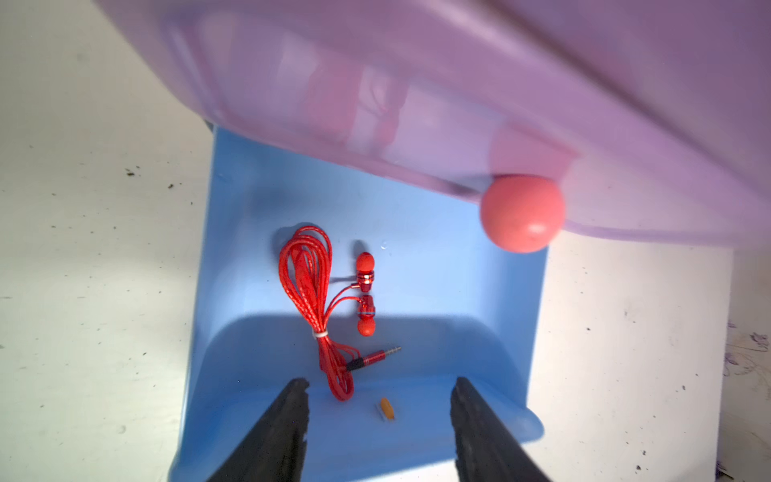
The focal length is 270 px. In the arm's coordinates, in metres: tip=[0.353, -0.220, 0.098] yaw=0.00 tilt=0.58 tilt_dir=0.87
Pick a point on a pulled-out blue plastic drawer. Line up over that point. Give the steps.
Pulled-out blue plastic drawer: at (513, 333)
Spot straight below the gripper: (332, 321)
Error right in the image ≈ 0.129 m
Error up in the image ≈ -0.020 m
Image right, in the arm's axes = (cos(yaw), sin(yaw)) = (cos(0.00), sin(0.00)) = (1.000, 0.000)
Image up, in the arm's axes = (-sin(yaw), cos(yaw)) = (0.000, 1.000)
Move = error right × image right + error up × image up = 0.129 × (1.000, 0.000) + (-0.020) × (0.000, 1.000) = (0.129, -0.020) m
Goal = tip + move = (0.353, -0.220) + (0.129, -0.020) = (0.482, -0.240) m
Length of the move = √(0.129² + (-0.020)²) = 0.131 m
Lined up before moving (within 0.02 m)? 0.131 ≥ 0.02, so no
